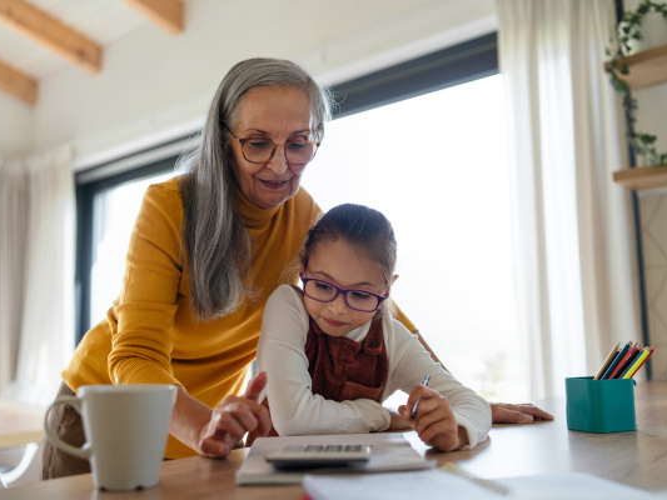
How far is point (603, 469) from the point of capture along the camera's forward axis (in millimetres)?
642

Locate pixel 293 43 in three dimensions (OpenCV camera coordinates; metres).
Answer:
(-0.22, -1.11, 3.27)

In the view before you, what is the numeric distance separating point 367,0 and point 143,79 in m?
1.89

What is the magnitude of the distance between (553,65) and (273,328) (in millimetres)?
1863

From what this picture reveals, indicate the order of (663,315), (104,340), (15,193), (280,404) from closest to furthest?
1. (280,404)
2. (104,340)
3. (663,315)
4. (15,193)

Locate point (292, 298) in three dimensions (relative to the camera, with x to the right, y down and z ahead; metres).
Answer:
(-0.07, 0.09, 1.08)

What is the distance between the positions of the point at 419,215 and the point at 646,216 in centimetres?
107

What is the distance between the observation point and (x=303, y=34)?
3.22 m

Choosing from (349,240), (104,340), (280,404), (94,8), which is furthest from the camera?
(94,8)

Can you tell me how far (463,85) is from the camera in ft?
9.43

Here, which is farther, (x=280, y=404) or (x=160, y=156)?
(x=160, y=156)

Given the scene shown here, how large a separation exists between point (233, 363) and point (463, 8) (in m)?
1.97

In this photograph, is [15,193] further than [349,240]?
Yes

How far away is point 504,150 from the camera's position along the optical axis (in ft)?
9.04

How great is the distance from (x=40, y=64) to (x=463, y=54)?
372 cm

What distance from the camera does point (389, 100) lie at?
3.05 m

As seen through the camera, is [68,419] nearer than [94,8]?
Yes

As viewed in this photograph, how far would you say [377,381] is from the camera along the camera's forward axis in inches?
42.0

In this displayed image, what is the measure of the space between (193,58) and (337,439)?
135 inches

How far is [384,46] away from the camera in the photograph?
9.41ft

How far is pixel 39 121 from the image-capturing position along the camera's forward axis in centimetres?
512

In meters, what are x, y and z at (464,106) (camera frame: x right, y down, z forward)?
(0.62, -0.68, 2.89)

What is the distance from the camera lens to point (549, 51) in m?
2.38
